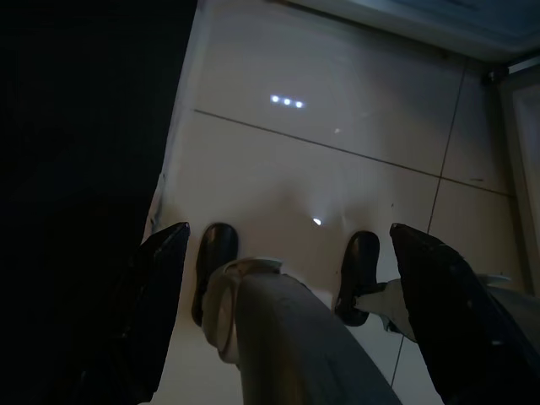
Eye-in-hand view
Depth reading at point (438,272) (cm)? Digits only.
8.4
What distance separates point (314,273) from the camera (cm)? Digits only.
65.3
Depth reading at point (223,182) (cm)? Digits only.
61.9
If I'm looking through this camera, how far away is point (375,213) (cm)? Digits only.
67.7
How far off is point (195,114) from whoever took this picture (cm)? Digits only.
60.5
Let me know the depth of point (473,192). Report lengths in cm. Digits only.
72.4
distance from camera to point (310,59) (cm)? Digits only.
64.5
